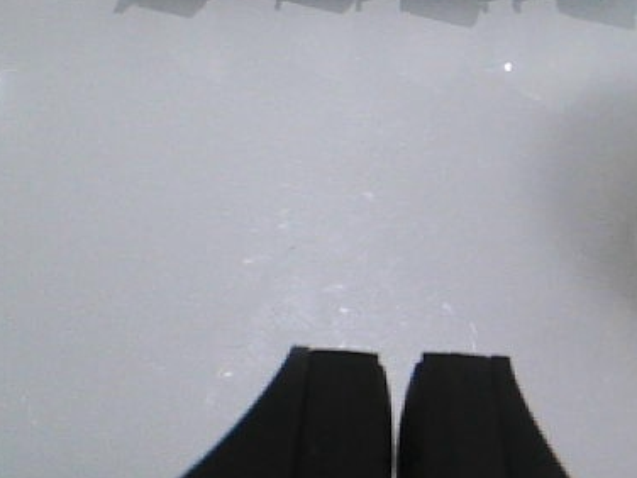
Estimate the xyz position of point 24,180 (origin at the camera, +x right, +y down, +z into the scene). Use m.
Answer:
(-0.179, -0.036, 0.531)

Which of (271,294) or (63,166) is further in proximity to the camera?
(63,166)

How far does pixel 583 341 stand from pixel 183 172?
26.2 centimetres

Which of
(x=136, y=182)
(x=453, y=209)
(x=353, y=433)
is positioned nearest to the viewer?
(x=353, y=433)

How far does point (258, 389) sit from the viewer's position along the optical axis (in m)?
0.417

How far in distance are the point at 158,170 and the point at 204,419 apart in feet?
0.596

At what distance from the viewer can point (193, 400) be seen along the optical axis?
0.416m

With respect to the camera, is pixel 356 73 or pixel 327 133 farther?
pixel 356 73

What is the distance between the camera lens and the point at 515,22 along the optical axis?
0.610 meters

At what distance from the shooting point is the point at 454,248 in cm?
46.8

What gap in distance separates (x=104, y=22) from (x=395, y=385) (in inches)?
15.05

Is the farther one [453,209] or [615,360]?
[453,209]

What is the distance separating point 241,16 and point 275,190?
0.632 ft

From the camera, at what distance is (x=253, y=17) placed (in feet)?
2.082

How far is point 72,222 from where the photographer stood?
50.3 cm

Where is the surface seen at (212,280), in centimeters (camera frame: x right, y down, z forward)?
(-5.8, 2.3, 46.6)

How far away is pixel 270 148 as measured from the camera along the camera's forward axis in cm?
53.5

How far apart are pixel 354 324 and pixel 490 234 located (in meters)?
0.099

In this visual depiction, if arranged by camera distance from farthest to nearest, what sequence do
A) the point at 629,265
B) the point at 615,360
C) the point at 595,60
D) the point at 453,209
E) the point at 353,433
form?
the point at 595,60 > the point at 453,209 > the point at 629,265 > the point at 615,360 > the point at 353,433

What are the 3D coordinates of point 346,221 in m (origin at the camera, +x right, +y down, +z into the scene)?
(0.016, -0.010, 0.487)

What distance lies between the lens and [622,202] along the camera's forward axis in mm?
482

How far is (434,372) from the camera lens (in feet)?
0.355
